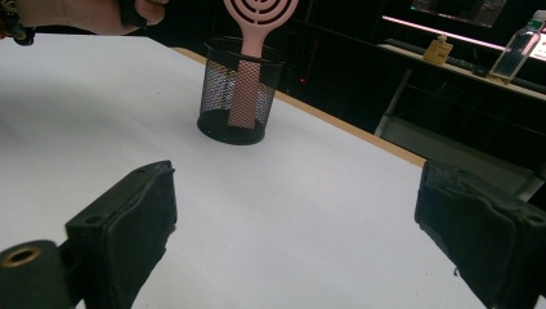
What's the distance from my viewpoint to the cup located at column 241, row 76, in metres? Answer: Around 0.279 m.
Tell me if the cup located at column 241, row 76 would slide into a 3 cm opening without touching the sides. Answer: no
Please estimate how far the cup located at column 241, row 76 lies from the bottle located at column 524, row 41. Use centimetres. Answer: They're about 122.3 cm apart.
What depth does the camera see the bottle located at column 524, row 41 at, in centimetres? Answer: About 99.7 cm from the camera.
